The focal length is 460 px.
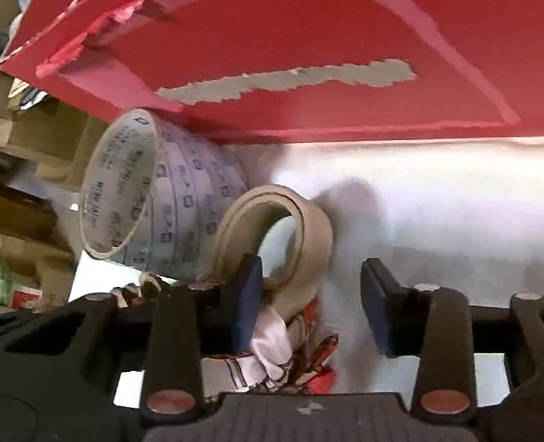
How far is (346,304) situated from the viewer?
192 mm

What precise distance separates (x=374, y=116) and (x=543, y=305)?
4.08 inches

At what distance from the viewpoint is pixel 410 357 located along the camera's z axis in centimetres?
16.5

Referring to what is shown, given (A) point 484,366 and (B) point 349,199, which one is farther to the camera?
(B) point 349,199

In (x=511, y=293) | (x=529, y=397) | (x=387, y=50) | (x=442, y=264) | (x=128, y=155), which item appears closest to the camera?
(x=529, y=397)

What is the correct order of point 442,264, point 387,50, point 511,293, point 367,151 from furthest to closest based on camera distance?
1. point 367,151
2. point 442,264
3. point 511,293
4. point 387,50

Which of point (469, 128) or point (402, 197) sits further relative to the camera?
point (402, 197)

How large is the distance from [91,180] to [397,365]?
19.3cm

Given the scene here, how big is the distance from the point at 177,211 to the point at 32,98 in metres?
0.73

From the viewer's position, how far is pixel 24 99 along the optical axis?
79.0 cm

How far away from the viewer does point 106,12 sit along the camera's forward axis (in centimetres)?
13.4

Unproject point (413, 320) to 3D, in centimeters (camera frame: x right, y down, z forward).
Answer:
(3.0, 2.2, 9.5)

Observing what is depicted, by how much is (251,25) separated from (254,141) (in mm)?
125

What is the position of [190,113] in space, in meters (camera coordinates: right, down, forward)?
(-0.040, -0.052, 0.222)

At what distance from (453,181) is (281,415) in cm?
13.4

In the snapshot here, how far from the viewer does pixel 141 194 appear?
0.28 metres

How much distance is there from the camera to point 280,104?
7.03 inches

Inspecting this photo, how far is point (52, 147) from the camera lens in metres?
1.26

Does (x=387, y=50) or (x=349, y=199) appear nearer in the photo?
(x=387, y=50)

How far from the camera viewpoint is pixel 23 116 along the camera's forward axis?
115.1cm

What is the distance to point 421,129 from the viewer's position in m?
0.17

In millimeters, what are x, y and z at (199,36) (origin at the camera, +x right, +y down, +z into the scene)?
(-23, -56, 136)

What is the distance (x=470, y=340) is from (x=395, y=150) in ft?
0.41
